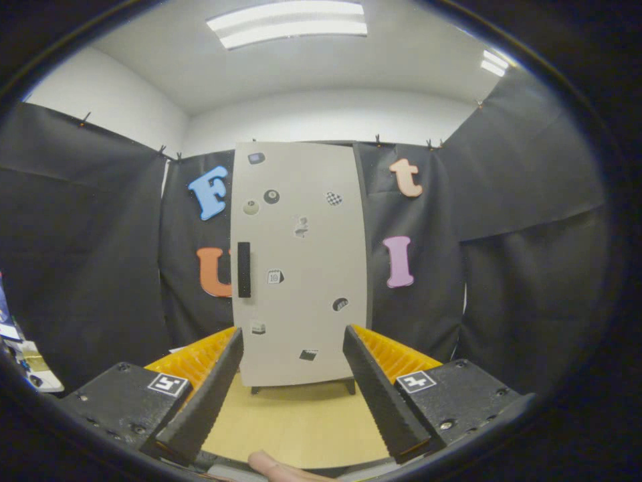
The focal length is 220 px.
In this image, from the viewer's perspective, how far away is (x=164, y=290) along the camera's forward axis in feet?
3.514

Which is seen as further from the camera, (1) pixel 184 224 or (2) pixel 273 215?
(1) pixel 184 224

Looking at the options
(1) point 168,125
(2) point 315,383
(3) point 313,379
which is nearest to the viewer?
(3) point 313,379

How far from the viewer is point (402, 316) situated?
3.602 feet

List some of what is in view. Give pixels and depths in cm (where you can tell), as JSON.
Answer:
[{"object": "light wooden floor", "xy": [286, 422]}, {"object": "tall pale shoe cabinet", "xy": [299, 268], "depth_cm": 51.4}, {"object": "dark vertical handle", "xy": [244, 270], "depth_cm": 45.7}]

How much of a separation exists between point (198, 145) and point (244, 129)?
0.508 m

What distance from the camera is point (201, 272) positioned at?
1.116 metres

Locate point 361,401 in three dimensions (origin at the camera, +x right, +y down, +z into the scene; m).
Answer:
(0.163, 0.589, 0.521)

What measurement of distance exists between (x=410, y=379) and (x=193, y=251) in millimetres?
1325

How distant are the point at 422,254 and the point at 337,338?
0.842 metres

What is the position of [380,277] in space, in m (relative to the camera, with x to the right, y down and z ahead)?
(0.323, 0.217, 1.125)

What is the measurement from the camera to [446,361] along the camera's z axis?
1.021 m

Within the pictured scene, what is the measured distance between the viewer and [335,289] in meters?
0.538

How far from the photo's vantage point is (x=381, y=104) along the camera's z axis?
1.724 meters

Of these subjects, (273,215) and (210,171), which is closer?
(273,215)

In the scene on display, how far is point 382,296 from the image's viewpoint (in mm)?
1111

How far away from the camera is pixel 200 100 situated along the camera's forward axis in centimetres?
169.5

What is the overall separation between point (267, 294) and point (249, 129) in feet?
6.387
